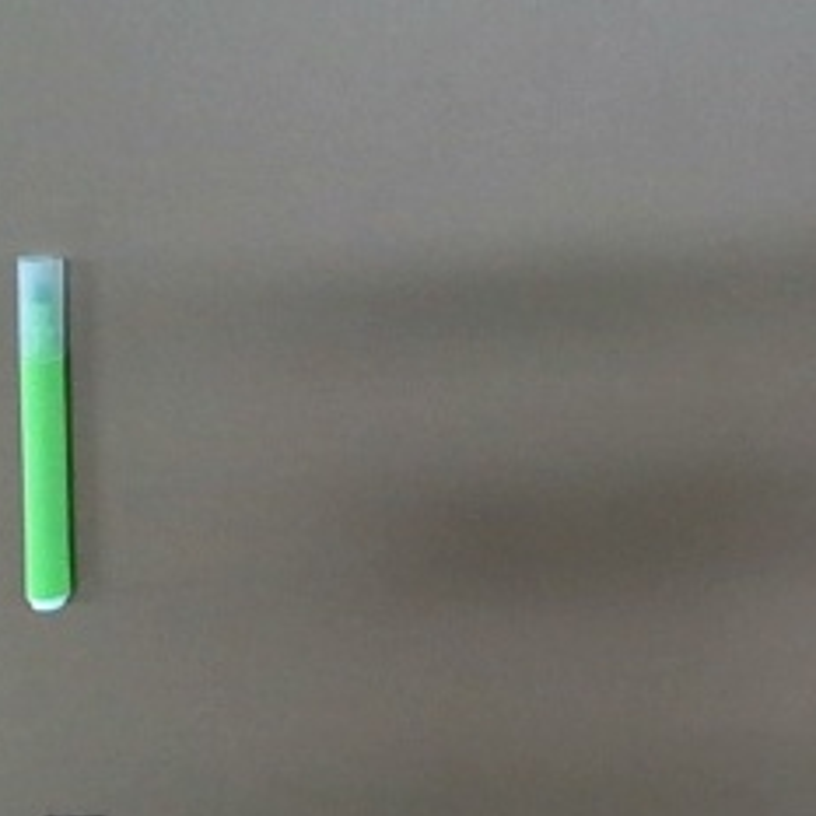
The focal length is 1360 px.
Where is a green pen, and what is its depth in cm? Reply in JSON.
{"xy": [43, 292], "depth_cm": 48.9}
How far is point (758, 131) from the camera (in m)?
0.471
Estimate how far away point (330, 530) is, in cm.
51.8
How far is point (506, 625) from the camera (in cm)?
52.6
